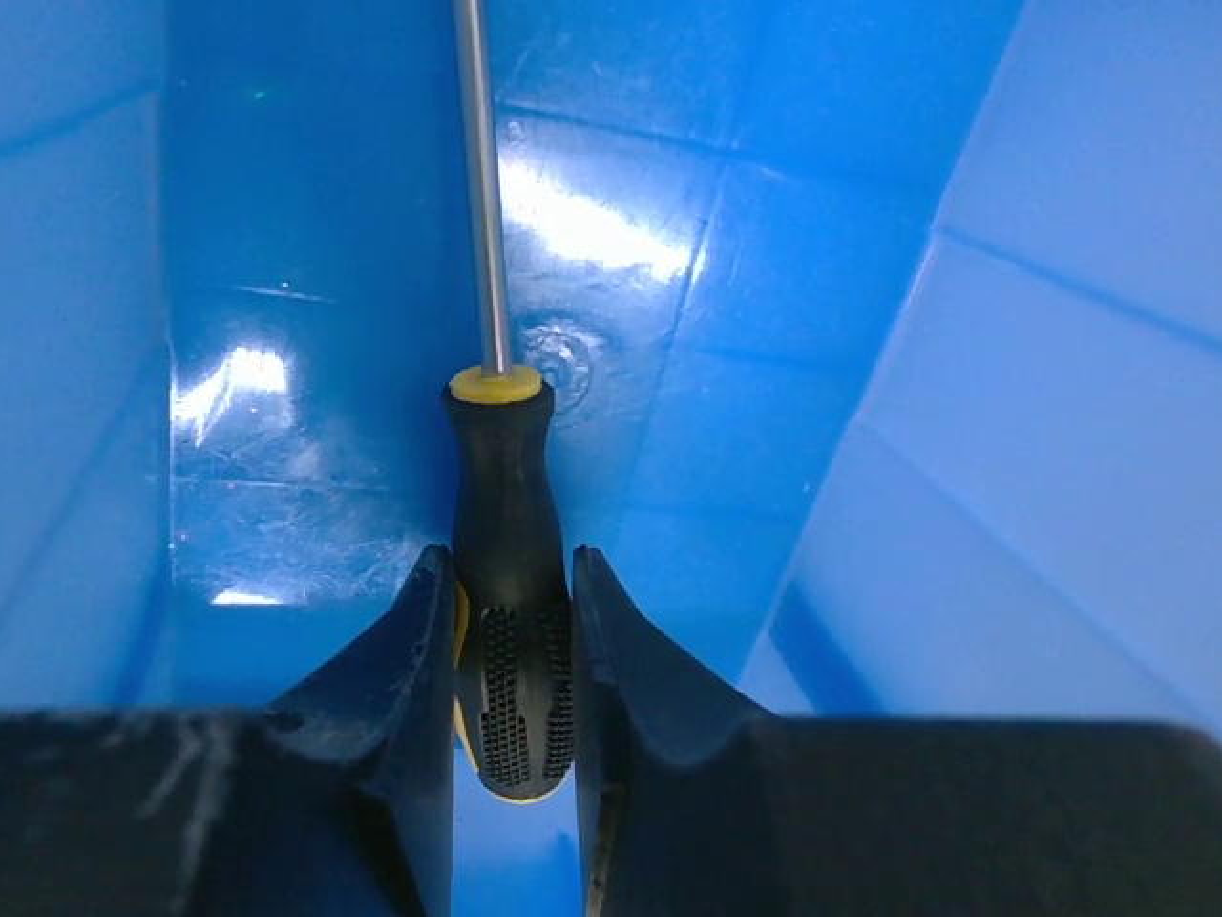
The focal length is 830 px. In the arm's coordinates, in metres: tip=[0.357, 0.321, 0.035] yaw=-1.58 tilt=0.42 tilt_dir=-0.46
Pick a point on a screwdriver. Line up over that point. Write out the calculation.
Screwdriver: at (505, 478)
Going straight down, the gripper lands at: (521, 564)
Error right in the picture ≈ -0.002 m
Error up in the picture ≈ 0.020 m
Picture right, in the arm's axes = (cos(yaw), sin(yaw)) = (cos(-1.58), sin(-1.58)) = (-0.009, -1.000)
Picture up, in the arm's axes = (-sin(yaw), cos(yaw)) = (1.000, -0.009)
Move = error right × picture right + error up × picture up = -0.002 × (-0.009, -1.000) + 0.020 × (1.000, -0.009) = (0.020, 0.002) m
New position = tip + move = (0.357, 0.321) + (0.020, 0.002) = (0.377, 0.323) m
Length of the move = √(0.020² + 0.002²) = 0.02010 m
Lined up to begin with (within 0.02 m)? 0.02010 ≥ 0.02, so no
